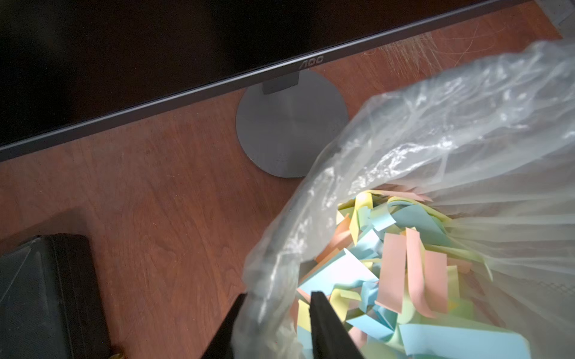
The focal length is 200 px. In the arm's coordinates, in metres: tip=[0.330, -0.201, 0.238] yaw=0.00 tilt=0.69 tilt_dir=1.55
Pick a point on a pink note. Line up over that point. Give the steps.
Pink note: pixel (392, 274)
Spot straight below the gripper: (284, 295)
Gap right in the picture ≈ 0.092 m
Gap up in the picture ≈ -0.006 m (measured in the arm's xy plane; from this camera angle, the point appears above the landing spot)
Picture right, in the arm's axes = (cos(yaw), sin(yaw)) = (cos(0.00), sin(0.00)) = (1.000, 0.000)
Picture up, in the arm's axes = (-sin(yaw), cos(yaw)) = (0.000, 1.000)
Move = gap right × picture right + gap up × picture up = 0.092 × (1.000, 0.000) + (-0.006) × (0.000, 1.000) = (0.092, -0.006) m
Goal = tip + move = (0.330, -0.201) + (0.092, -0.006) = (0.422, -0.207) m
Length of the move = √(0.092² + (-0.006)²) = 0.092 m
Lined up already (within 0.02 m)? 0.092 ≥ 0.02, so no
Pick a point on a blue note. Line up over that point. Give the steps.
Blue note: pixel (448, 342)
Spot straight below the gripper: (284, 295)
Gap right in the picture ≈ 0.130 m
Gap up in the picture ≈ -0.053 m
Picture right, in the arm's axes = (cos(yaw), sin(yaw)) = (cos(0.00), sin(0.00)) = (1.000, 0.000)
Picture up, in the arm's axes = (-sin(yaw), cos(yaw)) = (0.000, 1.000)
Move = gap right × picture right + gap up × picture up = 0.130 × (1.000, 0.000) + (-0.053) × (0.000, 1.000) = (0.130, -0.053) m
Goal = tip + move = (0.330, -0.201) + (0.130, -0.053) = (0.460, -0.254) m
Length of the move = √(0.130² + (-0.053)²) = 0.140 m
Lined up already (within 0.02 m)? 0.140 ≥ 0.02, so no
